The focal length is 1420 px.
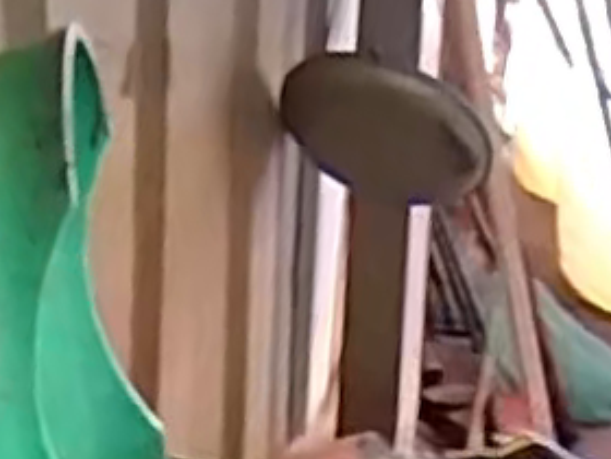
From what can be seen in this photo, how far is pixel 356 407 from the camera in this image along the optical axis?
1873 mm

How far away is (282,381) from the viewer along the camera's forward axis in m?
1.749

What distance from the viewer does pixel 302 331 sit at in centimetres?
175.2

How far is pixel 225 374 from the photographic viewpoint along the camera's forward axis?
1659mm

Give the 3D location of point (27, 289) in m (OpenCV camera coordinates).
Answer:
(-0.121, 0.026, 0.647)

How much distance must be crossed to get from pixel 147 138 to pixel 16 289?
0.743 m

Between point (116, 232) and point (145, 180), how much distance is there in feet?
0.198

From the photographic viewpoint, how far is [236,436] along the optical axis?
169.9cm

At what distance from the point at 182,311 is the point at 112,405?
75.0 centimetres

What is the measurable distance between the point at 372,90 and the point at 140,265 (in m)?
0.303

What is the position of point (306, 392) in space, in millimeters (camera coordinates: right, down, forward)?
(3, 202, 1793)

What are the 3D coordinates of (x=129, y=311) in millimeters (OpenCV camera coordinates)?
(-171, 80, 1439)

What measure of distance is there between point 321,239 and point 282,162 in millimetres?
129

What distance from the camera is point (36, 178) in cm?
65.9

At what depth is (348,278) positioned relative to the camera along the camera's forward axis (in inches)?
70.03

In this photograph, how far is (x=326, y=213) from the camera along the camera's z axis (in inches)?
67.52

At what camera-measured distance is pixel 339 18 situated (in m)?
1.755

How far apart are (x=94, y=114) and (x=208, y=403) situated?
901 millimetres
